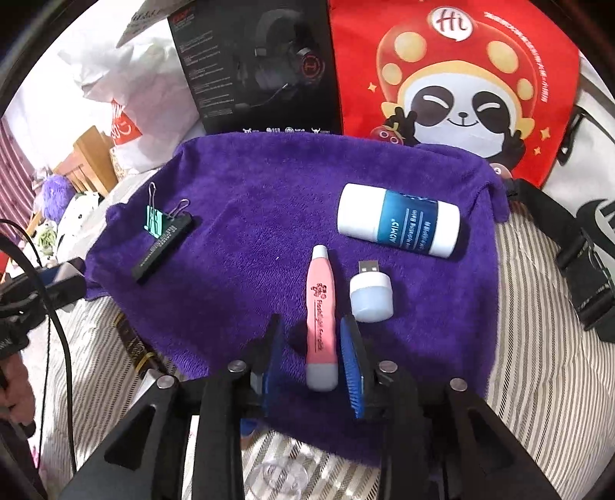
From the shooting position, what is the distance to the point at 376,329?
0.407ft

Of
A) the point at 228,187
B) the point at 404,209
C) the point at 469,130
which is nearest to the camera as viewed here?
the point at 404,209

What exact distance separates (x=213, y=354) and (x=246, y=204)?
5.15 inches

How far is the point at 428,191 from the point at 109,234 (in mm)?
308

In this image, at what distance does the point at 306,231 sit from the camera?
0.564 ft

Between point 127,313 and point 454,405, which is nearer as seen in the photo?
point 454,405

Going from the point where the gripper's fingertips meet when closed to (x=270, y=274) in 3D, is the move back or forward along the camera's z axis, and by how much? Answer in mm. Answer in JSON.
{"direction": "forward", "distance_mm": 26}

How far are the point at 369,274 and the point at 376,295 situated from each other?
0.46 inches

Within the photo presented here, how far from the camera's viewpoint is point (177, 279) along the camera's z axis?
16.5 centimetres

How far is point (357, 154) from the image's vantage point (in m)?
0.185

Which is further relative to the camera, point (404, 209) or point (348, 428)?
point (404, 209)

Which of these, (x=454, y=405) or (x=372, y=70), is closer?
(x=454, y=405)

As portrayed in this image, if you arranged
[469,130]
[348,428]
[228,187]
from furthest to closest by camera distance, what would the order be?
[228,187]
[469,130]
[348,428]

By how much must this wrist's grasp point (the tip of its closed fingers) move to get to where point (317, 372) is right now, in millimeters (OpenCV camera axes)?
(1, 17, -24)

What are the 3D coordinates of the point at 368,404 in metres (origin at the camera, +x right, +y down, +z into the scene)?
(0.017, 0.044, 0.062)

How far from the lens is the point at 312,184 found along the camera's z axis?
200 mm

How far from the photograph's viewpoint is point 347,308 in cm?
13.3

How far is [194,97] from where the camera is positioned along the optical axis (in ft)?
0.784

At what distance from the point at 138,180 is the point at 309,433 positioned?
17.04 inches

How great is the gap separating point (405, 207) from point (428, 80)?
0.123 meters

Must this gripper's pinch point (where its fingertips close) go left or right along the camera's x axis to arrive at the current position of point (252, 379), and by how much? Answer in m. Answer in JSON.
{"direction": "left", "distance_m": 0.022}

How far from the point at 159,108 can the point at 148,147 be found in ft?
0.222

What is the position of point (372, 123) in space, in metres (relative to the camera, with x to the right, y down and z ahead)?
(0.056, -0.129, 0.189)

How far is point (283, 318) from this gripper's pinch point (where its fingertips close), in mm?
20

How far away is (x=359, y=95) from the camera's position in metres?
0.174

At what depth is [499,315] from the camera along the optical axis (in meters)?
0.118

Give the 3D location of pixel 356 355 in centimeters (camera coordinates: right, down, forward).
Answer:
(1.7, 3.5, 8.3)
